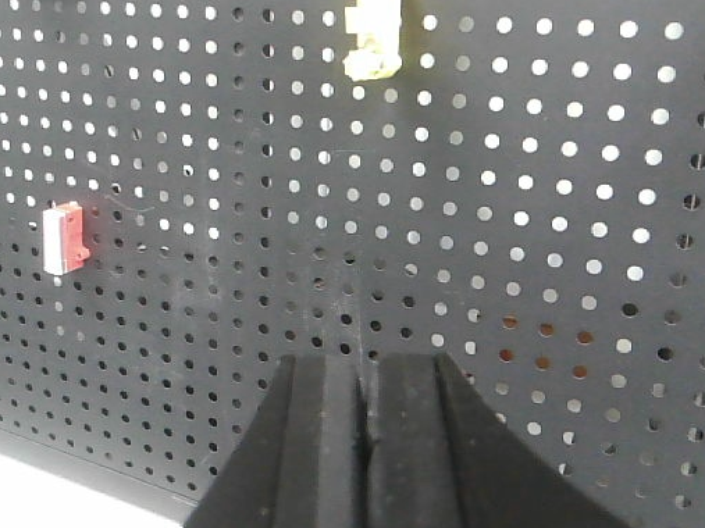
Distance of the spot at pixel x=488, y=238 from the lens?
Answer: 30.3 centimetres
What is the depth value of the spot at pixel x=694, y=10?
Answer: 24.9 centimetres
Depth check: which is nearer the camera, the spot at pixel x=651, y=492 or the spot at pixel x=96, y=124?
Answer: the spot at pixel x=651, y=492
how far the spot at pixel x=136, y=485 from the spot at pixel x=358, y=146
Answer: 26.3 centimetres
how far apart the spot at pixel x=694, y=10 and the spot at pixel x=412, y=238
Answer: 14.6 centimetres
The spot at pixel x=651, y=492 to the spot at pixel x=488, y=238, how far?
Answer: 13.0 centimetres
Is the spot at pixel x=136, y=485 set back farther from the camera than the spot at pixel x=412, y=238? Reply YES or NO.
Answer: YES
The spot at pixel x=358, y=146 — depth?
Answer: 31.6 centimetres
